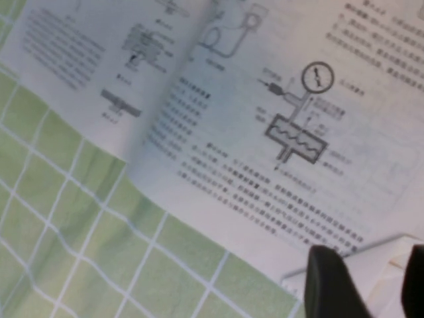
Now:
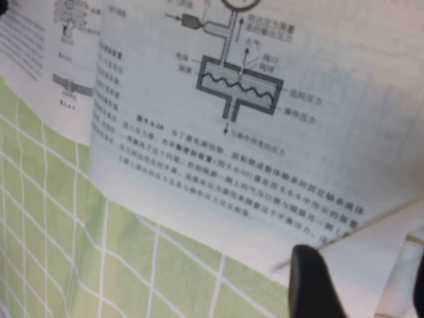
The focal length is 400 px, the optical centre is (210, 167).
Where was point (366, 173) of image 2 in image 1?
[370, 215]
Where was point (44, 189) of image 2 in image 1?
[12, 189]
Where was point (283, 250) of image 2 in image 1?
[296, 262]
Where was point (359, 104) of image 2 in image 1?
[375, 170]
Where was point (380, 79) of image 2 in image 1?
[391, 158]
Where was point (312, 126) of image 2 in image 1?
[340, 177]
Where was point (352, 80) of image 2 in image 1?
[374, 154]
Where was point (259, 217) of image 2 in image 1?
[283, 235]
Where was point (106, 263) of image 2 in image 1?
[78, 269]
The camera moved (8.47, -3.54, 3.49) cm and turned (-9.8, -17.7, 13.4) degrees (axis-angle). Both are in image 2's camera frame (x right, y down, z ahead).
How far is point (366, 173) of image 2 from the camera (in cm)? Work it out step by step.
In image 1: (370, 215)
Lens distortion: small
Corrected for the turn = (370, 215) rotated by (9.8, 17.7, -13.4) degrees = (540, 86)
Disparity in x = 540 - 366 = 174 px
Pixels from centre = 540 - 210 = 330 px
Depth = (focal length * move right - pixels from centre * move ahead) / disparity = (400 * 8.47 - 330 * 3.49) / 174 = (3388 - 1151.7) / 174 = 2236.3 / 174 = 12.9 cm
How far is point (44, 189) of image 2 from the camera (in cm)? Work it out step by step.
In image 1: (12, 189)
Lens distortion: small
Corrected for the turn = (12, 189) rotated by (9.8, 17.7, -13.4) degrees = (150, 149)
Disparity in x = 150 - 44 = 106 px
Pixels from centre = 150 - 210 = -60 px
Depth = (focal length * move right - pixels from centre * move ahead) / disparity = (400 * 8.47 - (-60) * 3.49) / 106 = (3388 - (-209.4)) / 106 = 3597.4 / 106 = 33.9 cm
